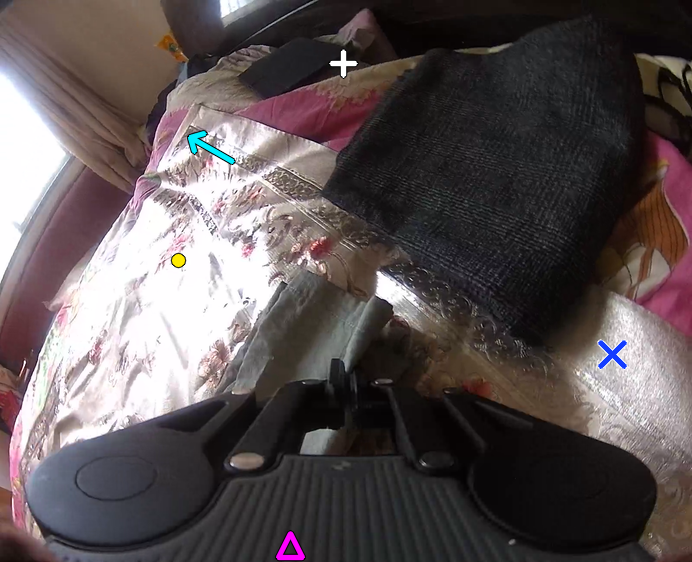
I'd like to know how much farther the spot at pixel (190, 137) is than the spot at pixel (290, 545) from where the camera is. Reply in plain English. Just about 48.8 cm.
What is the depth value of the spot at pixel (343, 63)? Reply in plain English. The depth is 41.2 cm.
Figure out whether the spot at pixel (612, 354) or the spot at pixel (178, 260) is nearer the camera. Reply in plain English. Going with the spot at pixel (612, 354).
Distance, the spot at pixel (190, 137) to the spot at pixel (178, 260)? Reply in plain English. It comes to 26.0 cm.
